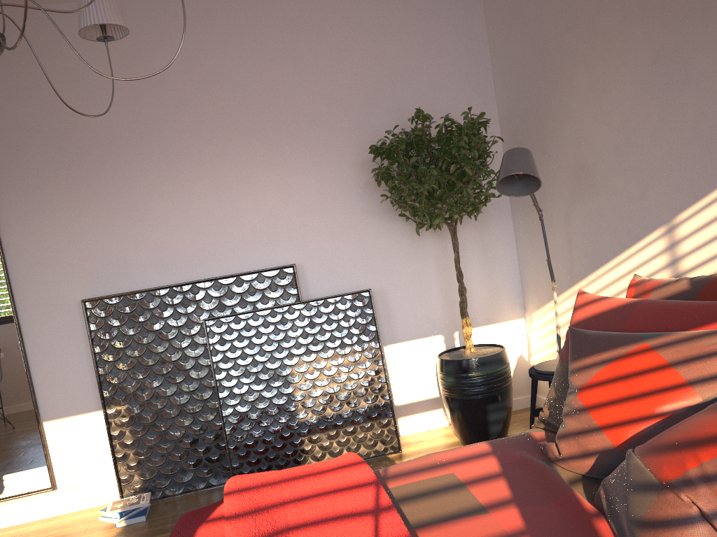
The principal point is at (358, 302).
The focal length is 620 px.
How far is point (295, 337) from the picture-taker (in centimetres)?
373

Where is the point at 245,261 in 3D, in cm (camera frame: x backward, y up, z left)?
(-382, 26, 70)

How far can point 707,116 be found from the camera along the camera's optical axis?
2386mm

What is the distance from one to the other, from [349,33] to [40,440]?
3078 millimetres

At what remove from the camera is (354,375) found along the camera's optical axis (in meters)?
3.78

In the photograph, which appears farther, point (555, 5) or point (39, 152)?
point (39, 152)

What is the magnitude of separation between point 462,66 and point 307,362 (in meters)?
2.15

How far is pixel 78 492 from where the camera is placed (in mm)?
3713

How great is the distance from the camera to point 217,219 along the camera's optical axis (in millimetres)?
3766

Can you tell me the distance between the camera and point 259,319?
369cm

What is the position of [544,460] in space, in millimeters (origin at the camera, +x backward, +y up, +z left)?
(-2004, -511, -601)

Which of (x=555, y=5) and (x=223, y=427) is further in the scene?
(x=223, y=427)

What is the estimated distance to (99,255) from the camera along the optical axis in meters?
3.65

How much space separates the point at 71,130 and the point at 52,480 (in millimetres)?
2051

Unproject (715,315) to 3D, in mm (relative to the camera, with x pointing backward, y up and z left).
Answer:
(-1972, -42, -1137)

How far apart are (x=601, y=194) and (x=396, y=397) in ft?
5.88

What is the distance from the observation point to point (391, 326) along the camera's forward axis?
4.03 meters

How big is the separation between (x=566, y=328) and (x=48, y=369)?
3.07 metres

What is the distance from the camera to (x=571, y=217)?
344cm

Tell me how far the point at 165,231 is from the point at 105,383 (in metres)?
0.96

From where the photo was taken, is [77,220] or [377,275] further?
[377,275]
